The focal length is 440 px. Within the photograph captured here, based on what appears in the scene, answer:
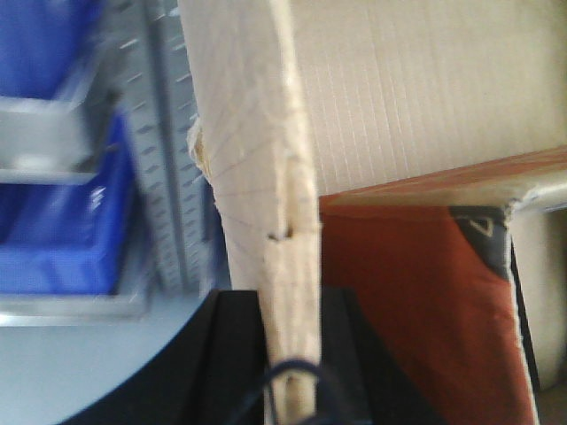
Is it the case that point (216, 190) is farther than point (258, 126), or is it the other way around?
point (216, 190)

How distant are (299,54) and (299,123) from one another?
0.211 metres

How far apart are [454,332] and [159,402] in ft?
0.369

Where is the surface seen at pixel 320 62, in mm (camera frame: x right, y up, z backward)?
(30, 84, -283)

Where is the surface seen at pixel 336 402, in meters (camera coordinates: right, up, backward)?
(0.010, -0.034, -0.071)

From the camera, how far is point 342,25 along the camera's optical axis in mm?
285

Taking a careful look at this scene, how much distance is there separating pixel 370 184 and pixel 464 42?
120 millimetres

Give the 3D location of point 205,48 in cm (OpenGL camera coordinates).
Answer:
(-2.2, 4.8, -14.5)

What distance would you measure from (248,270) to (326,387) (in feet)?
0.138

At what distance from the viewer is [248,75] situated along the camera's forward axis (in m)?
0.098

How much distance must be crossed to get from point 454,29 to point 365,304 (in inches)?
8.12

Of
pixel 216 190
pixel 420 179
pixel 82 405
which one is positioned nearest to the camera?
pixel 216 190

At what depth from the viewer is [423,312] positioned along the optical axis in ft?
0.524

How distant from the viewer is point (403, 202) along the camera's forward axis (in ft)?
0.541

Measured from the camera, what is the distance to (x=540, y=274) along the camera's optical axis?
0.981ft

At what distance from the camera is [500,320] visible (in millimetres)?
128

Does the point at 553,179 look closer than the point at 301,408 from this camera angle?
No

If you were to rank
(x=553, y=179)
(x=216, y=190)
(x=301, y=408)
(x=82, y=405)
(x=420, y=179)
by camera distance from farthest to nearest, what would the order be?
(x=82, y=405)
(x=420, y=179)
(x=216, y=190)
(x=553, y=179)
(x=301, y=408)

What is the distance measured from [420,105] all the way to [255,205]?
227mm

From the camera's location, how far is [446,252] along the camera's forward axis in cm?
14.0

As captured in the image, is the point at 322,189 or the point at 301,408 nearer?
the point at 301,408

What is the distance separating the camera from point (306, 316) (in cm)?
8.2

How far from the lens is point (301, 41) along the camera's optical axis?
282mm
